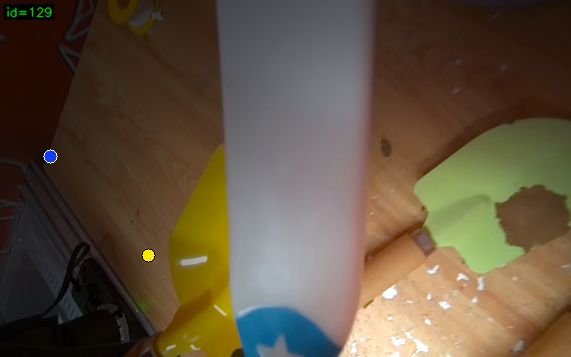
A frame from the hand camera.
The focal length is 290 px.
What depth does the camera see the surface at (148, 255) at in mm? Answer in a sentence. I'd estimate 342 millimetres.
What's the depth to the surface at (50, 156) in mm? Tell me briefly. Approximately 443 millimetres.
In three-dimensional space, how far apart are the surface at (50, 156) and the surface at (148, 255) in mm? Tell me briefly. Approximately 257 millimetres.
